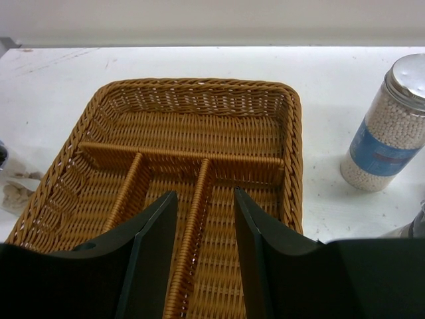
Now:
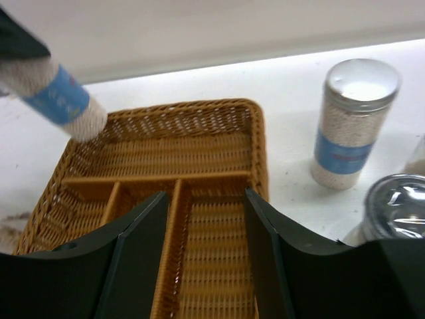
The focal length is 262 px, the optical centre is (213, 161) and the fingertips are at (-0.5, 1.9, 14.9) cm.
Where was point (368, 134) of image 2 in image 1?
[422, 137]
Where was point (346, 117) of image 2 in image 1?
[406, 115]
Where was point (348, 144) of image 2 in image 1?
[396, 145]
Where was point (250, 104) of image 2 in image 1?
[286, 89]
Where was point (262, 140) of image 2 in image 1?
[299, 129]
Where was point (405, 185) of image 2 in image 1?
out of view
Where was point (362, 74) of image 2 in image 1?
out of view
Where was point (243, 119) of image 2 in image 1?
[275, 105]
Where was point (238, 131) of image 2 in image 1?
[267, 117]
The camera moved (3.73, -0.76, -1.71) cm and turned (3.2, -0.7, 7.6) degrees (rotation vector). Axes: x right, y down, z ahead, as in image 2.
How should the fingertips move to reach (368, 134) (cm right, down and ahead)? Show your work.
In image 1: (422, 137)
Lens distortion: small
With the camera's turn undone = (422, 137) rotated by (-3.2, 0.7, -7.6) degrees = (422, 124)
Shift in x = 422 - 368 = 54 px
Pixels from centre = 422 - 213 = 209 px
Depth = (focal length · move right - pixels from centre · move ahead) / shift = (262 · 3.73 - 209 · (-1.71)) / 54 = (977.26 - (-357.39)) / 54 = 1334.65 / 54 = 24.7 cm
Right of the camera ≈ 14.8 cm
Down from the camera ≈ -2.6 cm
Offset = (right, down, depth) - fingertips = (14.8, -2.6, 24.7) - (-0.5, 1.9, 14.9) = (15.3, -4.5, 9.8) cm
Between the fingers? no
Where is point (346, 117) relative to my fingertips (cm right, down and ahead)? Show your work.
In image 1: (406, 115)
Lens distortion: small
With the camera's turn undone = (406, 115) rotated by (-3.2, 0.7, -7.6) degrees = (402, 104)
Shift in x = 402 - 346 = 56 px
Pixels from centre = 402 - 213 = 189 px
Depth = (focal length · move right - pixels from centre · move ahead) / shift = (262 · 3.73 - 189 · (-1.71)) / 56 = (977.26 - (-323.19)) / 56 = 1300.45 / 56 = 23.2 cm
Right of the camera ≈ 11.9 cm
Down from the camera ≈ -4.0 cm
Offset = (right, down, depth) - fingertips = (11.9, -4.0, 23.2) - (-0.5, 1.9, 14.9) = (12.4, -5.9, 8.3) cm
Between the fingers? no
